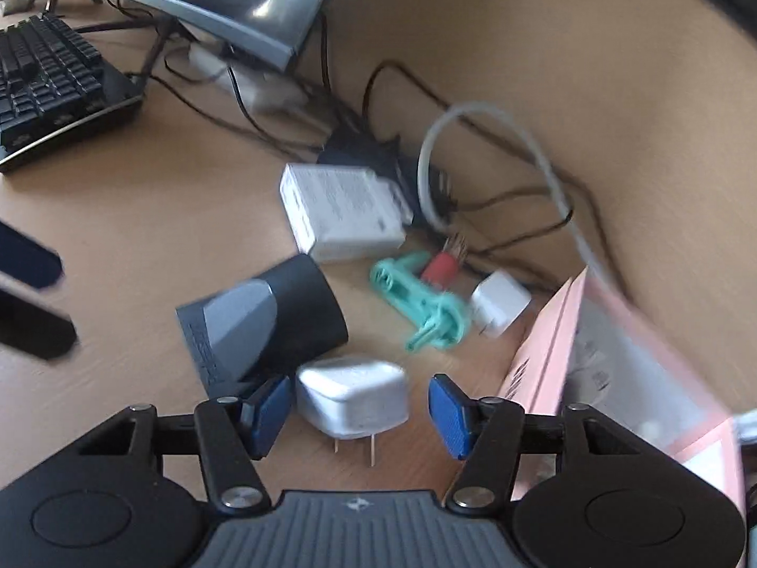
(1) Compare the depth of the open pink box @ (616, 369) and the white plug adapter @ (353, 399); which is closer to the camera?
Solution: Between the open pink box @ (616, 369) and the white plug adapter @ (353, 399), the one closer to the camera is the white plug adapter.
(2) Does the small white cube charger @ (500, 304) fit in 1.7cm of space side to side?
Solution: No.
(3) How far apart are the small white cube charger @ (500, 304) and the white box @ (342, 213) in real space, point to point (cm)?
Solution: Measured point to point, the small white cube charger @ (500, 304) and the white box @ (342, 213) are 12.2cm apart.
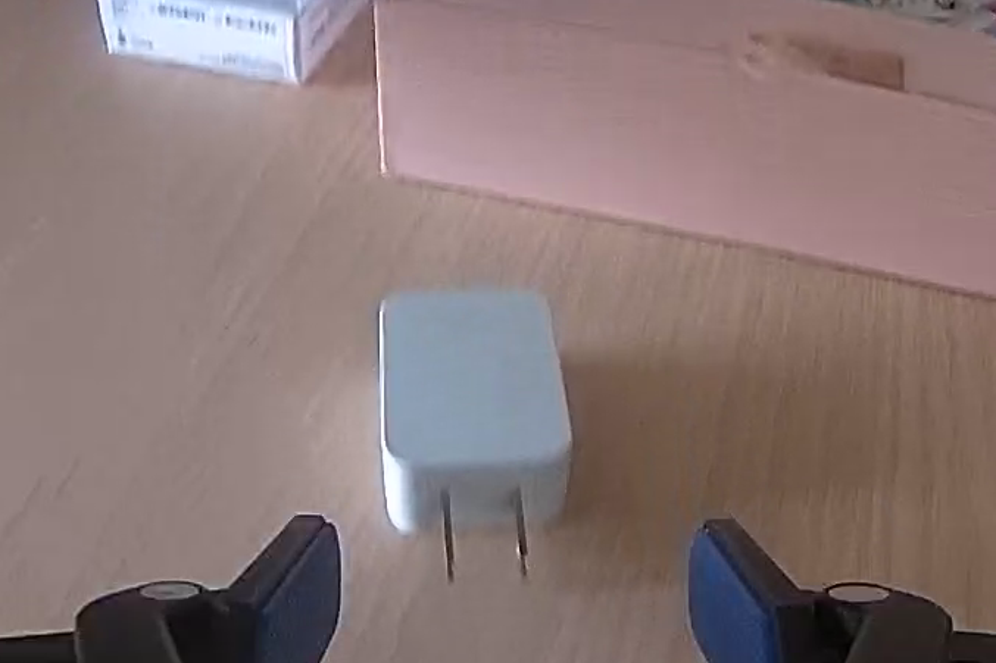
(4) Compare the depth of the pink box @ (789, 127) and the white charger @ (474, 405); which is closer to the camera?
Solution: Between the pink box @ (789, 127) and the white charger @ (474, 405), the one closer to the camera is the white charger.
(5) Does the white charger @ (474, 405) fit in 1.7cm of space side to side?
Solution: No.
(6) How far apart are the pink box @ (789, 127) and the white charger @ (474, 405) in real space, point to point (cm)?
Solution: Measured point to point, the pink box @ (789, 127) and the white charger @ (474, 405) are 9.8cm apart.
